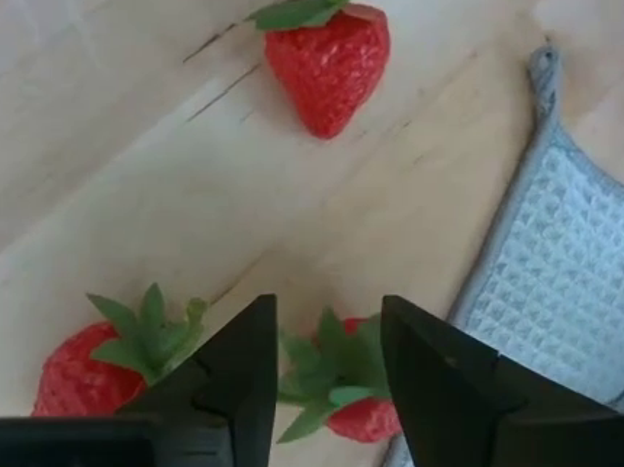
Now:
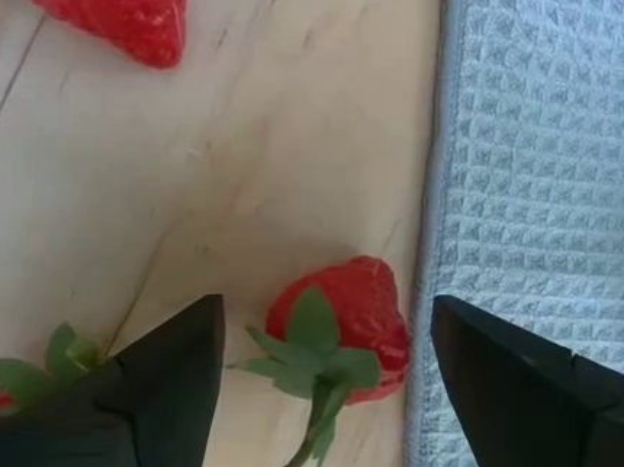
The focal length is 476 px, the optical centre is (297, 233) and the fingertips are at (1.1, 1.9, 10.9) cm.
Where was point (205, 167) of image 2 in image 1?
[315, 218]
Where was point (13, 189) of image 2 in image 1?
[174, 176]
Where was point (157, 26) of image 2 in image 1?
[341, 113]
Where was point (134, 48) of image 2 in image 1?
[314, 118]
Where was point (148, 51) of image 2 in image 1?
[324, 124]
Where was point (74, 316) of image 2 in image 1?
[173, 289]
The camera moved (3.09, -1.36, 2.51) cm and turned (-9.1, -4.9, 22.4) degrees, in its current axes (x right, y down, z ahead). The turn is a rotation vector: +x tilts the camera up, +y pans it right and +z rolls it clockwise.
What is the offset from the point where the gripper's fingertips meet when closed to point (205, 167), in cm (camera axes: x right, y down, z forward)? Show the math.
Match in image 1: (315, 218)
Lens distortion: small
Without the rotation = (315, 218) rotated by (9.1, 4.9, -22.4) degrees = (334, 129)
Parallax in x = 334 - 205 = 129 px
Pixels from centre = 334 - 297 = 37 px
Depth = (focal length * move right - pixels from centre * move ahead) / parallax = (476 * 3.09 - 37 * 2.51) / 129 = (1470.84 - 92.87) / 129 = 1377.97 / 129 = 10.7 cm
Right of the camera = (x - centre x) * depth / focal length = (205 - 297) * 10.7 / 476 = -2.1 cm
Down from the camera = (y - centre y) * depth / focal length = (167 - 233) * 10.7 / 476 = -1.5 cm
Offset = (right, down, depth) - fingertips = (-2.1, -1.5, 10.7) - (1.1, 1.9, 10.9) = (-3.2, -3.4, -0.2) cm
Is that point where the fingertips would close? no
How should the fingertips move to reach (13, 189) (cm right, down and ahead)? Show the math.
Match in image 1: (174, 176)
Lens distortion: small
Without the rotation = (174, 176) rotated by (9.1, 4.9, -22.4) degrees = (186, 145)
Parallax in x = 186 - 13 = 173 px
Pixels from centre = 186 - 297 = -111 px
Depth = (focal length * move right - pixels from centre * move ahead) / parallax = (476 * 3.09 - (-111) * 2.51) / 173 = (1470.84 - (-278.61)) / 173 = 1749.45 / 173 = 10.1 cm
Right of the camera = (x - centre x) * depth / focal length = (13 - 297) * 10.1 / 476 = -6.0 cm
Down from the camera = (y - centre y) * depth / focal length = (189 - 233) * 10.1 / 476 = -0.9 cm
Offset = (right, down, depth) - fingertips = (-6.0, -0.9, 10.1) - (1.1, 1.9, 10.9) = (-7.1, -2.8, -0.8) cm
Is that point where the fingertips would close? no
